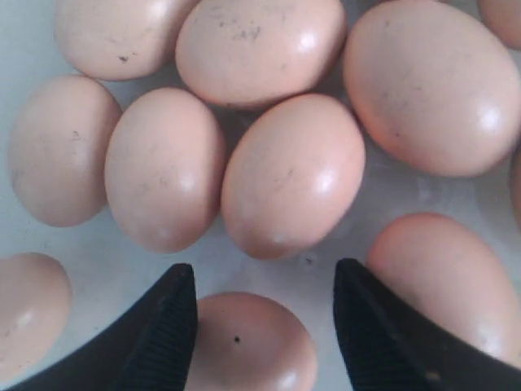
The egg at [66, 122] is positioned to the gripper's left.
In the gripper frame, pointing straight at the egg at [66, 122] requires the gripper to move up.
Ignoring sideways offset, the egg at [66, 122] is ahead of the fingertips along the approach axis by 3.7 cm.
